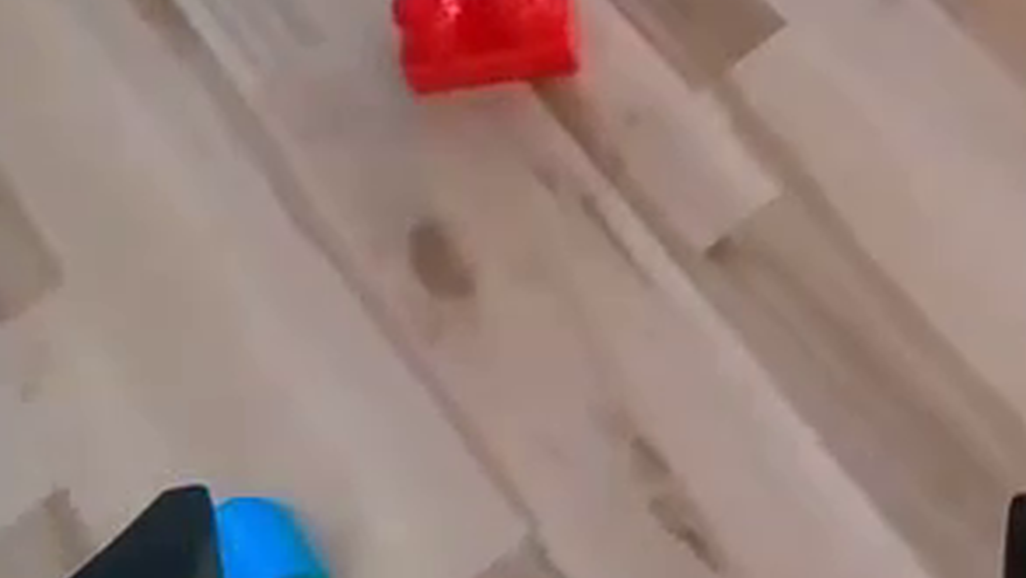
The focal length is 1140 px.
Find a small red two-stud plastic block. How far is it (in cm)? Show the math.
Pixel: (484, 33)
Edge pixels: (400, 35), (573, 12)
Size in the image = √((573 − 400)² + (35 − 12)²) = 175 px
Actual size ≈ 6.2 cm
Depth = focal length × actual size / size in the image = 1140 × 6.2 / 175 = 40.4 cm
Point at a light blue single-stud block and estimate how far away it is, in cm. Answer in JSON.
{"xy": [267, 558], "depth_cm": 35.2}
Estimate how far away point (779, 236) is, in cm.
39.0
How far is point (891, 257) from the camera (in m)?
0.38
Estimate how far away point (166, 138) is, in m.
0.44
